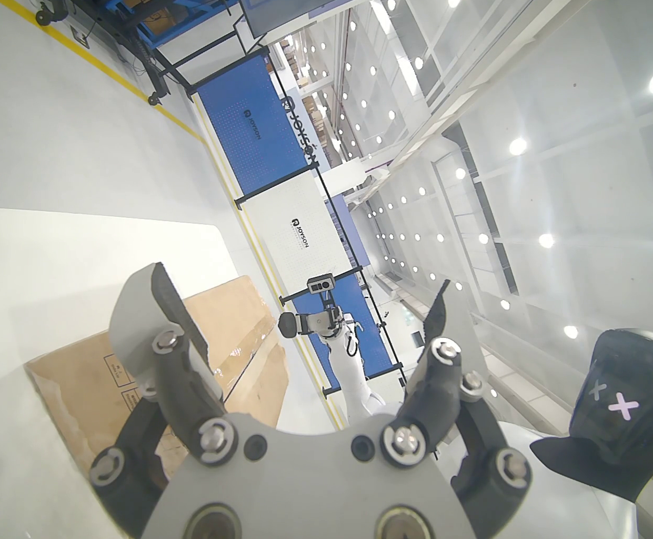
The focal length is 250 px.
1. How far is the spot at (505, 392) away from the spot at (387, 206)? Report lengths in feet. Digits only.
16.8
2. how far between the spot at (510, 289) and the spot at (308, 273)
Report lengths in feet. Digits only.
14.8
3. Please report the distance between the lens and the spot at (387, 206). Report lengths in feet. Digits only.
23.2
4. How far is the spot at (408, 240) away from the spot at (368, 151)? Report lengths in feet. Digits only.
8.7
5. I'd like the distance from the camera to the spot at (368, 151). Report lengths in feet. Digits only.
22.0
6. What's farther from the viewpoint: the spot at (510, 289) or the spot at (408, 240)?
spot at (408, 240)
